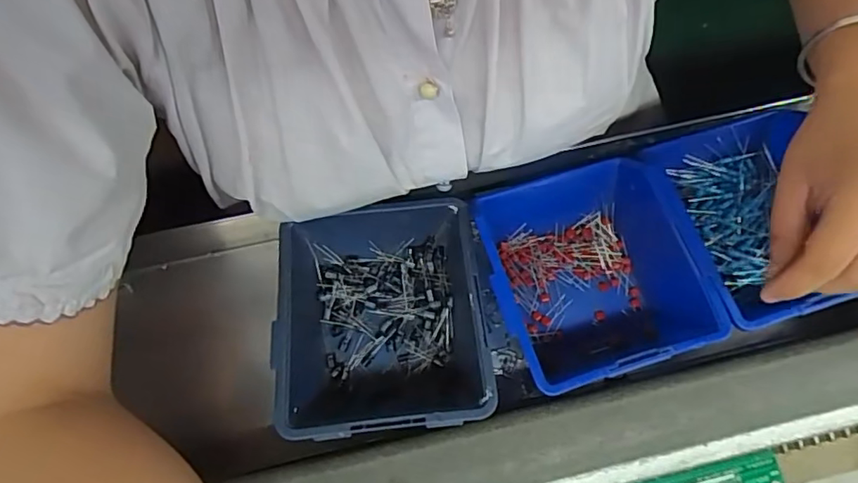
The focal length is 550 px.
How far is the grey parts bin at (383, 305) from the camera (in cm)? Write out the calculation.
Endpoints: (384, 204), (383, 430)
Real span: about 14.0 cm
Span in pixels = sqrt((384 - 383)^2 + (430 - 204)^2) = 226 px
Distance from the camera = focal length * real span / span in pixels = 550 * 14.0 / 226 = 34.1 cm
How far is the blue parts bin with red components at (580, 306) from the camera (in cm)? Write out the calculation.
Endpoints: (497, 305), (684, 243)
Real span: about 12.6 cm
Span in pixels = sqrt((684 - 497)^2 + (305 - 243)^2) = 197 px
Distance from the camera = focal length * real span / span in pixels = 550 * 12.6 / 197 = 35.2 cm
